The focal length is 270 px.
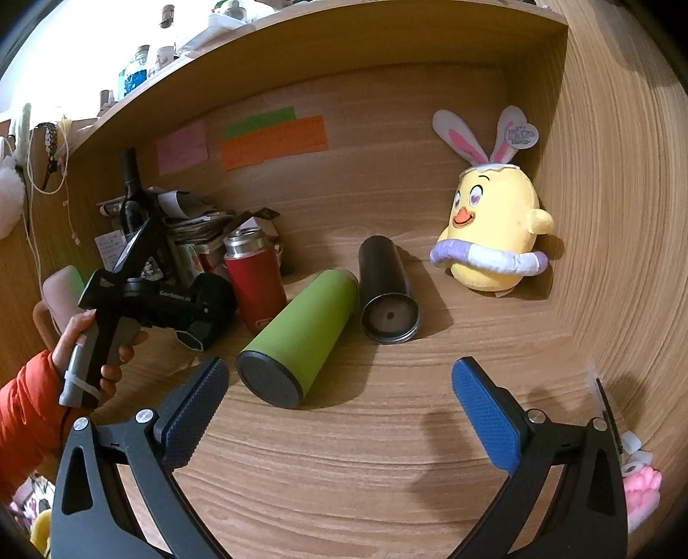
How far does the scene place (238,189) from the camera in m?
0.466

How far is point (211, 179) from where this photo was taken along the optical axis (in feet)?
1.521

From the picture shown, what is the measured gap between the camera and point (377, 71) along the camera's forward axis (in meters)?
0.323

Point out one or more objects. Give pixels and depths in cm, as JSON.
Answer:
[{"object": "black bottle", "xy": [387, 292], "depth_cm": 26.3}, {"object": "cup", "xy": [258, 287], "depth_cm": 29.3}, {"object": "yellow plush chick", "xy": [494, 236], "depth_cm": 27.0}, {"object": "green bottle", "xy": [301, 335], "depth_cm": 22.3}]

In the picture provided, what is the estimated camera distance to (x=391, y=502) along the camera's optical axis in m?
0.130

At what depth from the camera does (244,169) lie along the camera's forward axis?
44.5cm

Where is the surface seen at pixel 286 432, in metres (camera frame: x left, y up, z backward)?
(0.044, -0.122, -0.195)

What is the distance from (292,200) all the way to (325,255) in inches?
4.74

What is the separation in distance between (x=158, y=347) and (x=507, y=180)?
52.9 centimetres

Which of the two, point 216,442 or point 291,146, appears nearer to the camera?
point 216,442

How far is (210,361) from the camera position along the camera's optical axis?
101 millimetres

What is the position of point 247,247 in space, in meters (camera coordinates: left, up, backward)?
(0.100, 0.043, -0.278)

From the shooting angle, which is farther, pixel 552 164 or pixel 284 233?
pixel 284 233

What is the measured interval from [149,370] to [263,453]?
0.218 meters

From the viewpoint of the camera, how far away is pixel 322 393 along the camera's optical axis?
0.763 feet

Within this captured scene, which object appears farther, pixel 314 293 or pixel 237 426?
pixel 314 293

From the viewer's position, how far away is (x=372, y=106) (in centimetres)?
35.7

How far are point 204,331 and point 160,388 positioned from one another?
0.310ft
